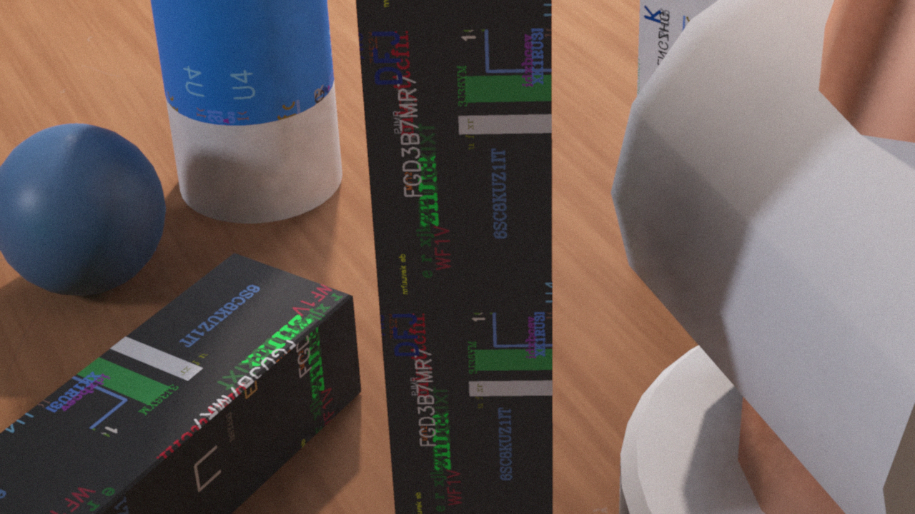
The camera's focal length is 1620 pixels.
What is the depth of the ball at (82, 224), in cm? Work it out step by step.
Physical size ≈ 5.5 cm
Endpoints: (82, 123), (82, 295)
Apparent size = 295 - 123 = 172 px
Distance from the camera = focal length × physical size / apparent size = 1620 × 5.5 / 172 = 51.8 cm
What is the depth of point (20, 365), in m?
0.514
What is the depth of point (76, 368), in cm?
51.2
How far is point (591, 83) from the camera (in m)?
0.655
